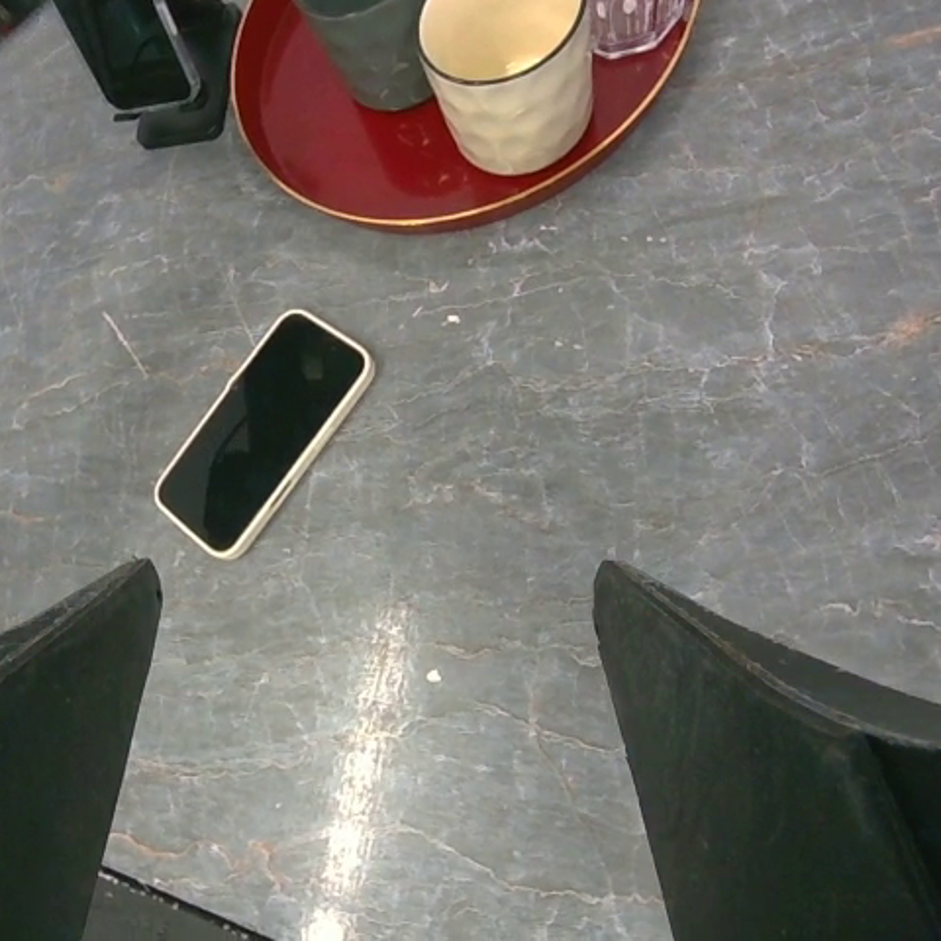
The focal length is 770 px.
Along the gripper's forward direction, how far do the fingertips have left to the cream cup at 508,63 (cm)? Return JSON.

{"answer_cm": 32.2}

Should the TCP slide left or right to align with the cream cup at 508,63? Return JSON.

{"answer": "right"}

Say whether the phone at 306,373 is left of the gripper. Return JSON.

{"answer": true}

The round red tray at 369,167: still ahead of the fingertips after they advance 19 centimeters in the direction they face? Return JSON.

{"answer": true}

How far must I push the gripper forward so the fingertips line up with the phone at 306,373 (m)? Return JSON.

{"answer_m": 0.263}

